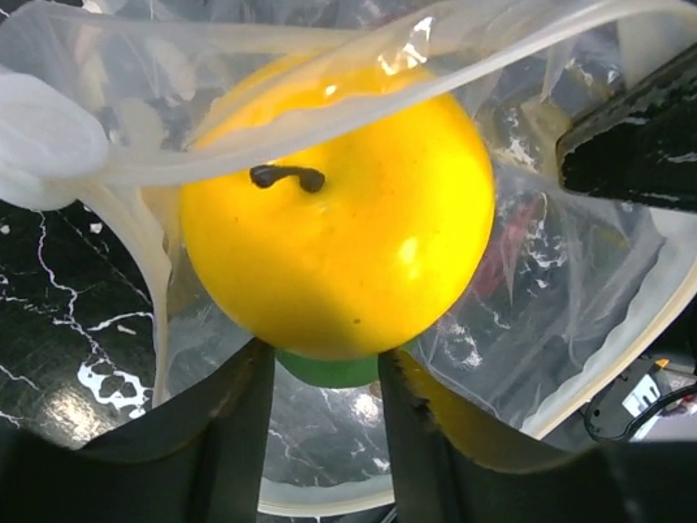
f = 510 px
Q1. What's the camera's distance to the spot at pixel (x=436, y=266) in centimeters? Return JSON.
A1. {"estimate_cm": 11.5}

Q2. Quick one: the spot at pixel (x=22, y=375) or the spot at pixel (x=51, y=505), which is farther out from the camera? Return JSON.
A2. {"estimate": "spot at pixel (x=22, y=375)"}

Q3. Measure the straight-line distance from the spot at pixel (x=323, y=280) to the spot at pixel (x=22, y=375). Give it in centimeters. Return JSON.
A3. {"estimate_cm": 26.2}

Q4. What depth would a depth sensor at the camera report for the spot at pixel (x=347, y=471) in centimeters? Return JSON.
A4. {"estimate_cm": 35.4}

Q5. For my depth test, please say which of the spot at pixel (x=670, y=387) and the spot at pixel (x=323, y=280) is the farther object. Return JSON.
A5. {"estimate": "spot at pixel (x=670, y=387)"}

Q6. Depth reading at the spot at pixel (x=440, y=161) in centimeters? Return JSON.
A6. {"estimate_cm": 11.5}

